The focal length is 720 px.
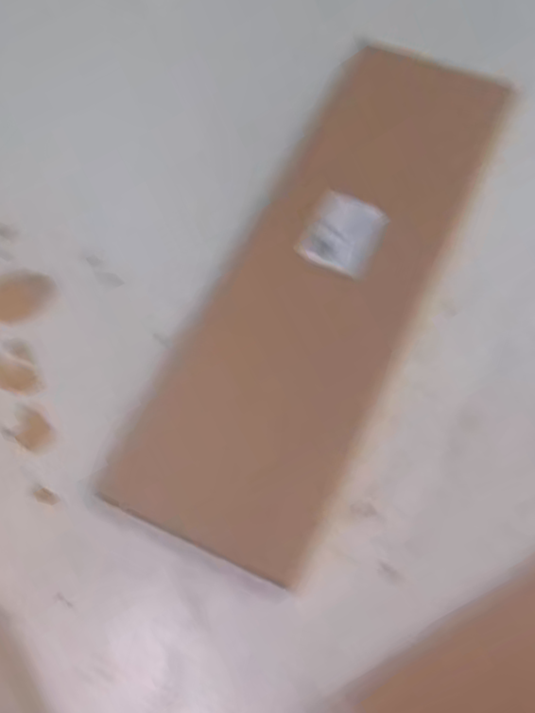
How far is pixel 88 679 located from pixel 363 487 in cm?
19.7

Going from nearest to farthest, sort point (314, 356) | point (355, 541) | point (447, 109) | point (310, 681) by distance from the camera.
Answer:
point (310, 681)
point (355, 541)
point (314, 356)
point (447, 109)

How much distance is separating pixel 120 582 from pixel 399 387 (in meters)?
0.215

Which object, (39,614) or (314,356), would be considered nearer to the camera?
(39,614)

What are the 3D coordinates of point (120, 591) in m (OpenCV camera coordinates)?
(-0.087, 0.139, 0.416)

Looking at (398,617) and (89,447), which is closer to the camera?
(398,617)

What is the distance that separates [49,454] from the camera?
1.495 ft

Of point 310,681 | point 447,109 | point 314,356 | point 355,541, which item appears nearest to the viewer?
point 310,681

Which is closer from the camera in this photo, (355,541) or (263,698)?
(263,698)

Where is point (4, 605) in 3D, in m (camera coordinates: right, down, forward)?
(-0.154, 0.146, 0.411)

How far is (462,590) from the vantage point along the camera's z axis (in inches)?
16.17

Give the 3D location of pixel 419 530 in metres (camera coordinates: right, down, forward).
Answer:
(0.091, 0.104, 0.429)

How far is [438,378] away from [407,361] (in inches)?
0.89

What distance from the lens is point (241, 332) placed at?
0.491 metres

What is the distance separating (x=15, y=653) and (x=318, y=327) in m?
0.275

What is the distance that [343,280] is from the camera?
0.498 m

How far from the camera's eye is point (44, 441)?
46.0 cm

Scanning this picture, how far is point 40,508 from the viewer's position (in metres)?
0.437

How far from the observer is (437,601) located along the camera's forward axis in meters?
0.408

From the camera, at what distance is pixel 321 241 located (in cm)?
51.0

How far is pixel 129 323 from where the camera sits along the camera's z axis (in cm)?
49.7

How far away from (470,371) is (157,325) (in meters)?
0.213

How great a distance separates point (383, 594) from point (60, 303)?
0.950ft
